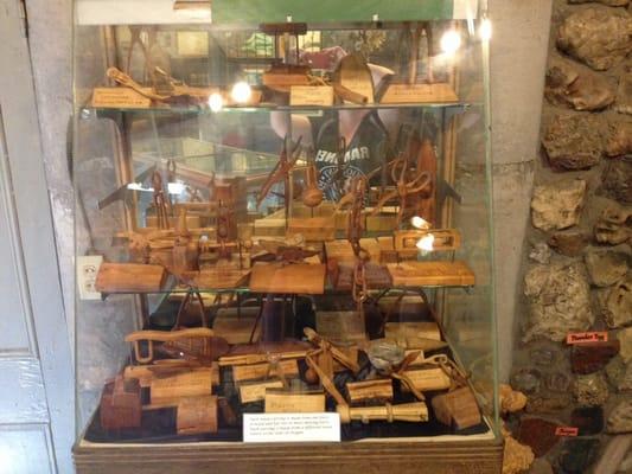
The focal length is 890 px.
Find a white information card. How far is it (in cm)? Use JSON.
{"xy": [291, 428], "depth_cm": 190.0}
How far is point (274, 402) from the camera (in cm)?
193.9
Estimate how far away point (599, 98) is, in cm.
217.1
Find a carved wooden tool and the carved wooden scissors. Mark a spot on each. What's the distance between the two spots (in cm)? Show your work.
Carved wooden tool: at (172, 338), depth ≈ 202.3 cm
Carved wooden scissors: at (280, 168), depth ≈ 215.9 cm
Offset across the image ≈ 46.5 cm
Depth offset = 215.9 − 202.3 = 13.6 cm
Total distance = √(offset across the image² + depth offset²) = √(46.5² + 13.6²) = 48.4 cm
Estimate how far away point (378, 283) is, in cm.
200.7
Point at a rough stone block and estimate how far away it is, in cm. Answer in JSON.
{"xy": [557, 301], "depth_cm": 229.6}
